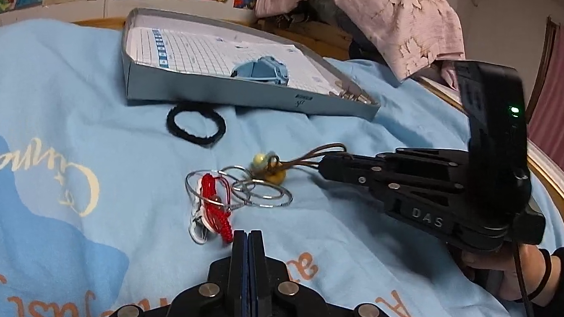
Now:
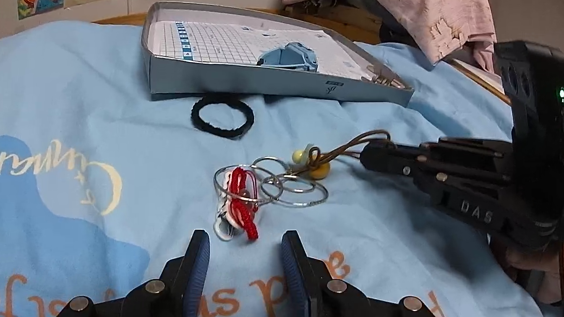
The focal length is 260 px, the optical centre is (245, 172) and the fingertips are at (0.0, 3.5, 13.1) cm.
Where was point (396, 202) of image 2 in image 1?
[358, 208]
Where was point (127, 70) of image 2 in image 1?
[104, 74]
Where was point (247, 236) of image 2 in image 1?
[222, 240]
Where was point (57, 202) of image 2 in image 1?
[35, 201]
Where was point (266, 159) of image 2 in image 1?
[235, 168]
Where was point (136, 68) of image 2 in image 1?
[114, 73]
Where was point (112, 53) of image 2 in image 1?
[91, 55]
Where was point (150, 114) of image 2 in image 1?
[127, 119]
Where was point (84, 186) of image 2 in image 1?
[63, 187]
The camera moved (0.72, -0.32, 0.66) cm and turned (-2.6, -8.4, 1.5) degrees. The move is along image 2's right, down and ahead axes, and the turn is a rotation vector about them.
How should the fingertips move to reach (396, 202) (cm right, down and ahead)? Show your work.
Match in image 1: (358, 208)
Lens distortion: too large to triangulate
Depth by eye ≈ 16.6 cm
Right of the camera ≈ 11.1 cm
Down from the camera ≈ 2.2 cm
Offset = (right, down, depth) - fingertips = (11.1, 2.2, 16.6) - (0.0, 3.5, 13.1) = (11.1, -1.3, 3.5) cm
Would the fingertips close on that exact spot? no
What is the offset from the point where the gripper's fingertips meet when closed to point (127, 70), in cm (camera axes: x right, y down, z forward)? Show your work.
Match in image 1: (104, 74)
Lens distortion: too large to triangulate
Depth by eye ≈ 22.2 cm
Right of the camera ≈ -11.7 cm
Down from the camera ≈ -10.1 cm
Offset = (right, down, depth) - fingertips = (-11.7, -10.1, 22.2) - (0.0, 3.5, 13.1) = (-11.7, -13.6, 9.1) cm
Would the fingertips close on that exact spot? no
